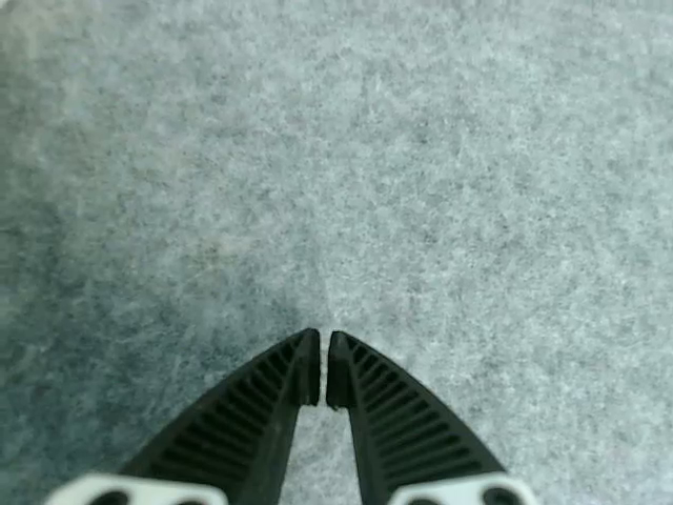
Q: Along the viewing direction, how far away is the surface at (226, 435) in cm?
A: 8.7
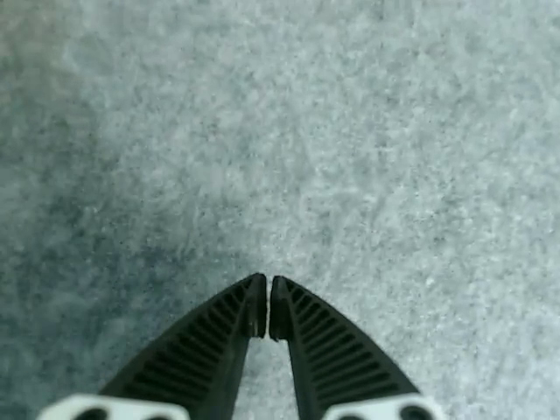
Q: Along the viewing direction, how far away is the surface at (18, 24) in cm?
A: 13.8
